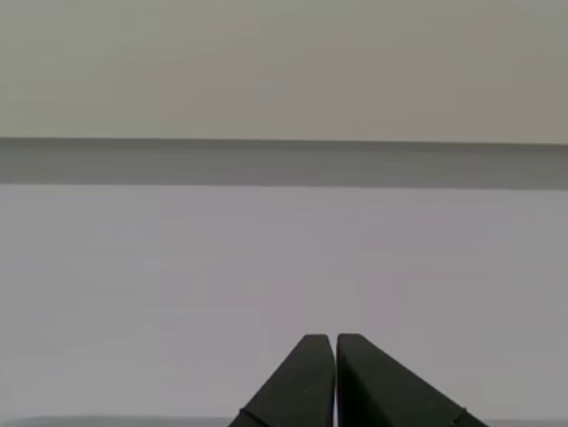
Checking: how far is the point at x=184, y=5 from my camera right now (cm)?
41.8 cm
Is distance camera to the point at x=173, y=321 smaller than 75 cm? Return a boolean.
true
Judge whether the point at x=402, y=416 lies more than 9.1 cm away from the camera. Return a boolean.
false
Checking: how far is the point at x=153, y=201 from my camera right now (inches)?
20.5 in
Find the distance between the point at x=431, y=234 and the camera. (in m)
0.535 m
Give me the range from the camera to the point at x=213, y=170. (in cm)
51.3 cm
